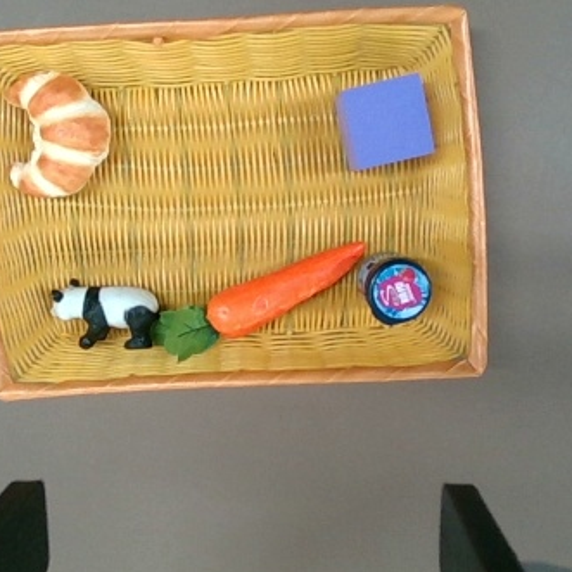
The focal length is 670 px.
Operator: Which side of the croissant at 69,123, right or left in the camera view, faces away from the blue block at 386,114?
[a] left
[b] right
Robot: a
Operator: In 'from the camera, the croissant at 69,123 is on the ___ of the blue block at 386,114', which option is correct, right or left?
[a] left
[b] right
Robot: a
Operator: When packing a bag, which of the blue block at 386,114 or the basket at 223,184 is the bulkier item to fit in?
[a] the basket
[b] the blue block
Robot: a
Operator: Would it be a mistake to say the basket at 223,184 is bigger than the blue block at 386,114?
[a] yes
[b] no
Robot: b
